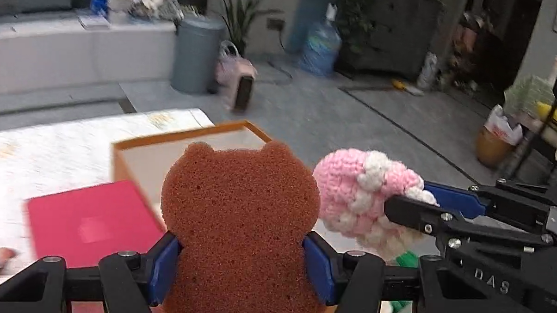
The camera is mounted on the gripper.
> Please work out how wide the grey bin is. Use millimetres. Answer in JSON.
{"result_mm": 231}
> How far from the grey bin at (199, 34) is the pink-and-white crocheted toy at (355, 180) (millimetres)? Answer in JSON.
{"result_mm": 1573}
